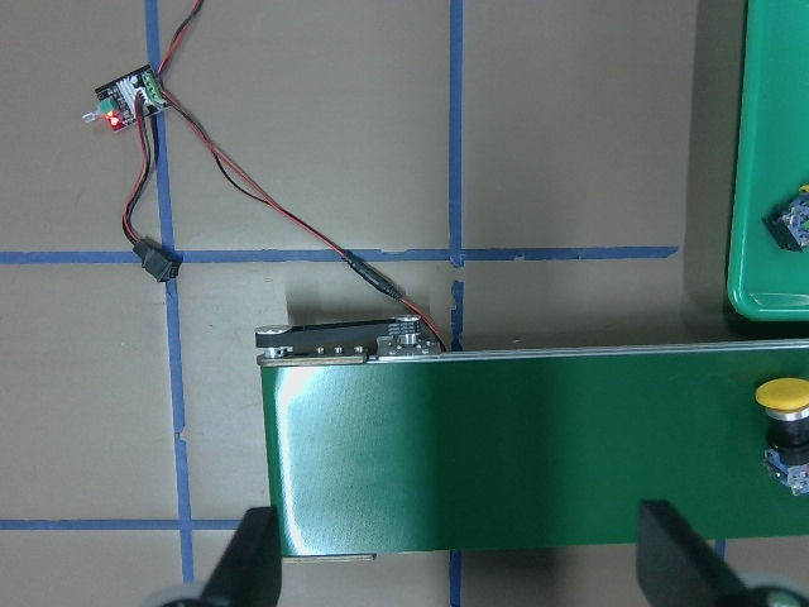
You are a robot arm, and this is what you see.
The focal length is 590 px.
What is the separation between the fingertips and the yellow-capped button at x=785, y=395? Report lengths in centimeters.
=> That's about 36.6cm.
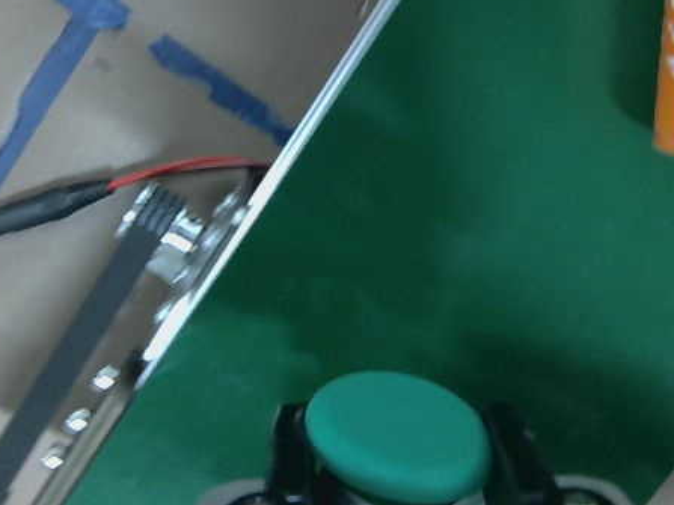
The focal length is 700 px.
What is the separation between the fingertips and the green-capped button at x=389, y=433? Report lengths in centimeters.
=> That's about 2.5cm.
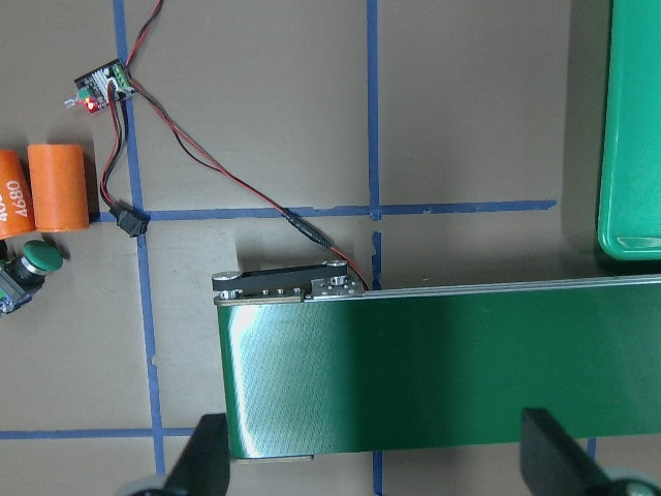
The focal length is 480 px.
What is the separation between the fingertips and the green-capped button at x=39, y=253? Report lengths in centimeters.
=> That's about 43.3cm.
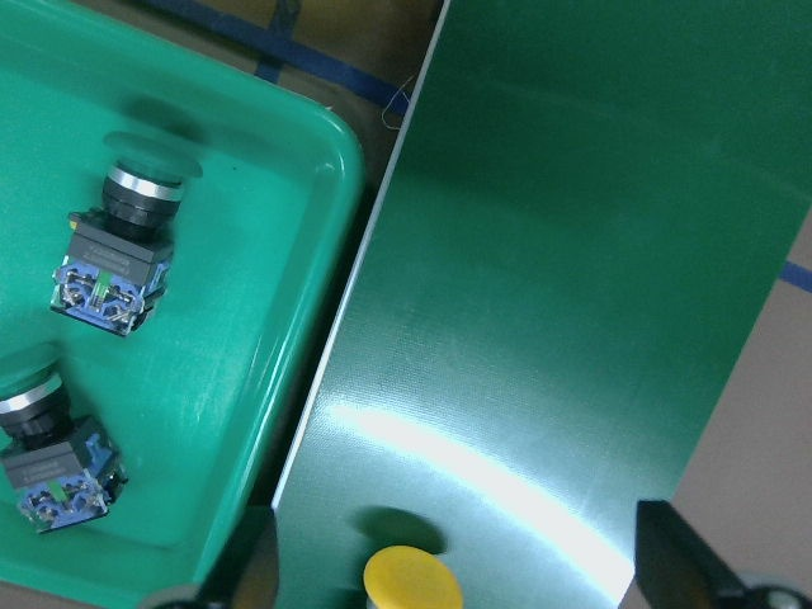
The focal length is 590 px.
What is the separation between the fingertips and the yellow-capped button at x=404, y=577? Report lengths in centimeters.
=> That's about 8.0cm.
